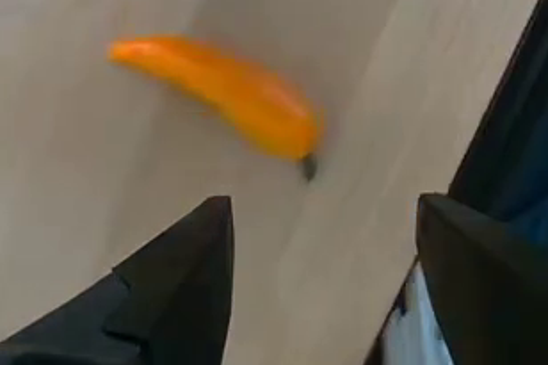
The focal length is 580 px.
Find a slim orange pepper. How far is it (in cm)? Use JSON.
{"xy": [253, 98], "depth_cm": 13.6}
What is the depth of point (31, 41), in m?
0.125
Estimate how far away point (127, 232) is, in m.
0.145
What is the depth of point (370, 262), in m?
0.174
